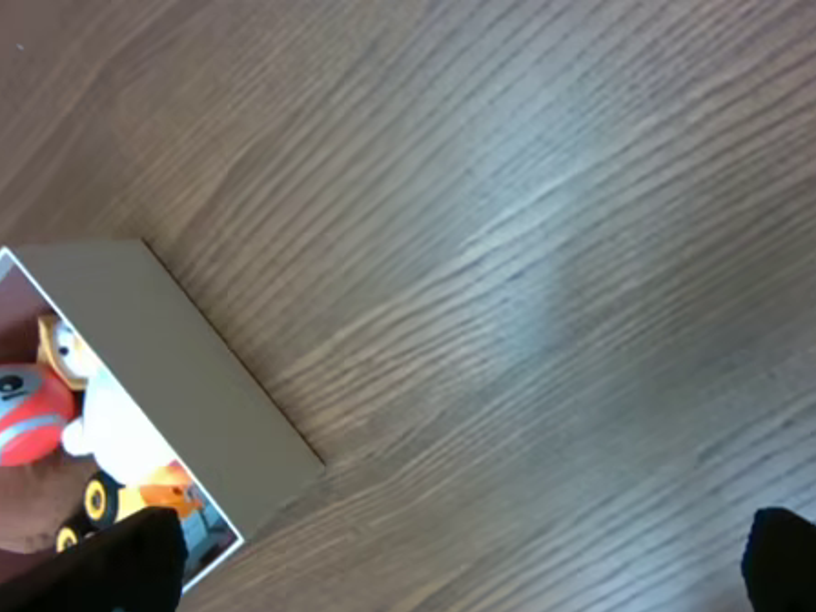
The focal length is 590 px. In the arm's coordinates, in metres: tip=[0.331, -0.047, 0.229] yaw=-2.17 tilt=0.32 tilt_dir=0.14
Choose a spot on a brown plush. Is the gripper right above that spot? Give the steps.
Brown plush: pixel (6, 503)
Where the gripper would land: (553, 308)
Error right in the picture ≈ -0.313 m
Error up in the picture ≈ -0.121 m
Picture right, in the arm's axes = (cos(yaw), sin(yaw)) = (cos(-2.17), sin(-2.17)) = (-0.564, -0.826)
Picture up, in the arm's axes = (-sin(yaw), cos(yaw)) = (0.826, -0.564)
Move = error right * picture right + error up * picture up = -0.313 * (-0.564, -0.826) + (-0.121) * (0.826, -0.564) = (0.077, 0.327) m
Goal = tip + move = (0.331, -0.047) + (0.077, 0.327) = (0.408, 0.280) m
Length of the move = sqrt(0.077^2 + 0.327^2) = 0.336 m
Lined up (within 0.02 m)? 0.336 >= 0.02, so no
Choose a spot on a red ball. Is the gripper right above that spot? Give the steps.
Red ball: pixel (13, 403)
Where the gripper would land: (553, 308)
Error right in the picture ≈ -0.289 m
Error up in the picture ≈ -0.054 m
Picture right, in the arm's axes = (cos(yaw), sin(yaw)) = (cos(-2.17), sin(-2.17)) = (-0.564, -0.826)
Picture up, in the arm's axes = (-sin(yaw), cos(yaw)) = (0.826, -0.564)
Move = error right * picture right + error up * picture up = -0.289 * (-0.564, -0.826) + (-0.054) * (0.826, -0.564) = (0.118, 0.269) m
Goal = tip + move = (0.331, -0.047) + (0.118, 0.269) = (0.449, 0.222) m
Length of the move = sqrt(0.118^2 + 0.269^2) = 0.294 m
Lined up (within 0.02 m)? 0.294 >= 0.02, so no
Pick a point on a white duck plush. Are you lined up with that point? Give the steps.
White duck plush: pixel (115, 436)
Where the gripper would land: (553, 308)
Error right in the picture ≈ -0.233 m
Error up in the picture ≈ -0.072 m
Picture right, in the arm's axes = (cos(yaw), sin(yaw)) = (cos(-2.17), sin(-2.17)) = (-0.564, -0.826)
Picture up, in the arm's axes = (-sin(yaw), cos(yaw)) = (0.826, -0.564)
Move = error right * picture right + error up * picture up = -0.233 * (-0.564, -0.826) + (-0.072) * (0.826, -0.564) = (0.072, 0.233) m
Goal = tip + move = (0.331, -0.047) + (0.072, 0.233) = (0.403, 0.186) m
Length of the move = sqrt(0.072^2 + 0.233^2) = 0.244 m
Lined up (within 0.02 m)? 0.244 >= 0.02, so no
